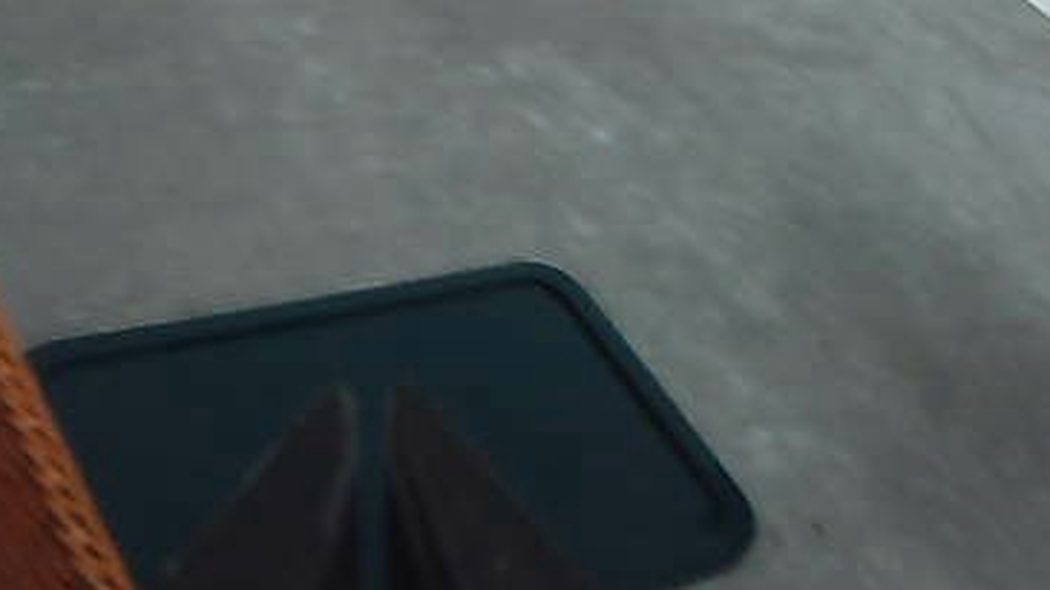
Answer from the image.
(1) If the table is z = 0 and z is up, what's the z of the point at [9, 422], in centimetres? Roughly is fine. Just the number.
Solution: 6
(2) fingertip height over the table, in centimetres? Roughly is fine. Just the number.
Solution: 29
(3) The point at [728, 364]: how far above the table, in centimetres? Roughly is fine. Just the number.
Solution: 0
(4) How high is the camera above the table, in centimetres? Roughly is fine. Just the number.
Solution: 38
